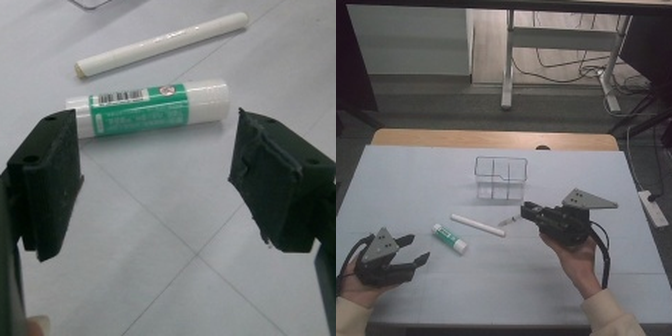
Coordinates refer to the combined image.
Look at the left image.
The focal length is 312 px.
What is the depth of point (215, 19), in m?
0.27
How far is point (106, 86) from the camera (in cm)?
22.1
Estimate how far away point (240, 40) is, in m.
0.25
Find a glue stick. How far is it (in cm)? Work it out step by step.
Position in the image: (152, 106)
Endpoints: (146, 87), (151, 128)
Apparent size = √((151 − 146)² + (128 − 87)²) = 41 px
Physical size ≈ 2.4 cm
Distance = focal length × physical size / apparent size = 312 × 2.4 / 41 = 18.3 cm
